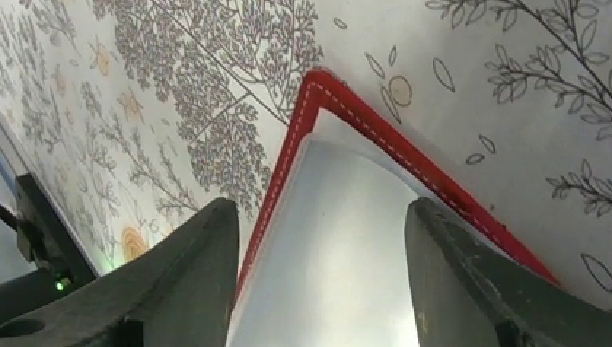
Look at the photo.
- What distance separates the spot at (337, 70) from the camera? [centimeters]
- Roughly 16.4 centimeters
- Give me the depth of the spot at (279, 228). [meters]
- Roughly 0.201 meters
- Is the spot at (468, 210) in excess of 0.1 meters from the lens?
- Yes
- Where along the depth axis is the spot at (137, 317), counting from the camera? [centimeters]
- Roughly 8.0 centimeters
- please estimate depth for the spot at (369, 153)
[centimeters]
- Roughly 16.4 centimeters
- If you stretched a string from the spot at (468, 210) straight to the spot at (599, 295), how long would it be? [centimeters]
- Roughly 3.3 centimeters
